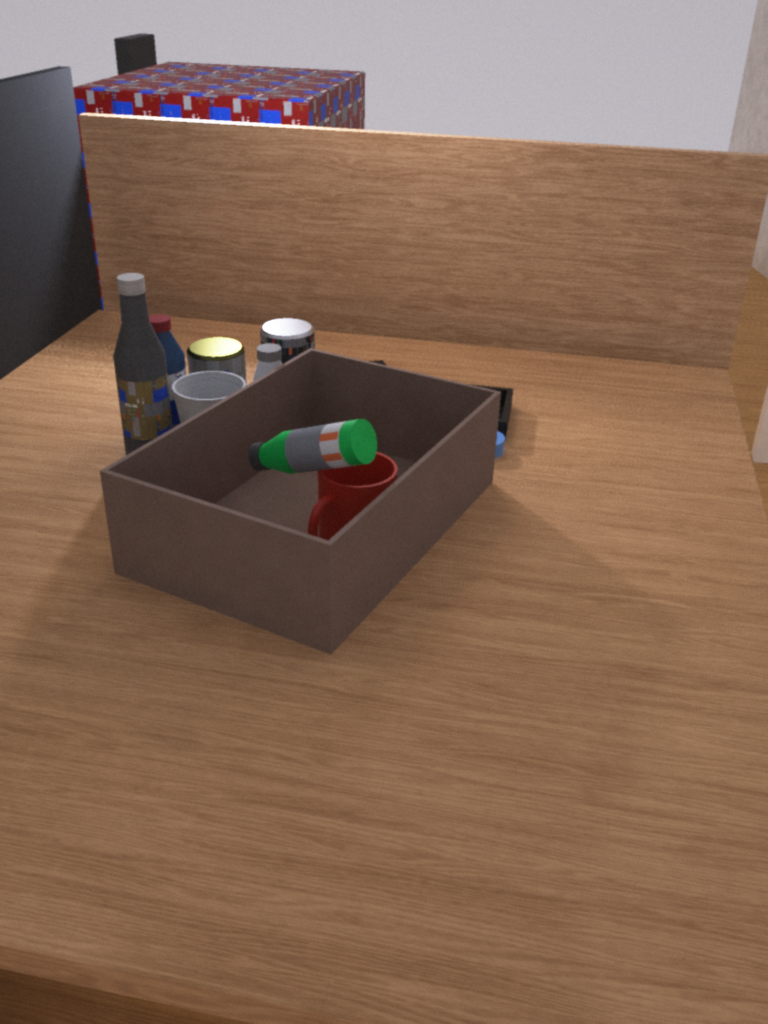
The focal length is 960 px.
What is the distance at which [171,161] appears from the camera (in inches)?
61.99

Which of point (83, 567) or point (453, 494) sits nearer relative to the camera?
point (83, 567)

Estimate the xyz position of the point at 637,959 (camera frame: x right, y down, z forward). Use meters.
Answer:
(0.165, 0.292, 0.627)

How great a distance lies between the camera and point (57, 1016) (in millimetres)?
1510

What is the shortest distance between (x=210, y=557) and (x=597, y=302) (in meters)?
0.90

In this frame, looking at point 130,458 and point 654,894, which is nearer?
point 654,894

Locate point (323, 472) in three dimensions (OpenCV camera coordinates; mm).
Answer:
(-64, -42, 1011)

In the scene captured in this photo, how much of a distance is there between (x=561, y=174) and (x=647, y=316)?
0.26 m

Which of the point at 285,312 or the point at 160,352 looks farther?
the point at 285,312

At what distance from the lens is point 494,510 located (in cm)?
111.7

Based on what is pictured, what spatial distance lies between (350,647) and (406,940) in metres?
0.31

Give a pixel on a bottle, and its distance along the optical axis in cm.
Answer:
(140,368), 111.6 cm

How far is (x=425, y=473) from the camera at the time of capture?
0.97 m

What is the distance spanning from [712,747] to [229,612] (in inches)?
17.80

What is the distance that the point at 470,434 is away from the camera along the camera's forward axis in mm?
1060

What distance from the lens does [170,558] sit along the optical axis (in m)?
0.94

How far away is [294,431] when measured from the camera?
0.98 m

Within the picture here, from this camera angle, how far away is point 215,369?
121.7 centimetres
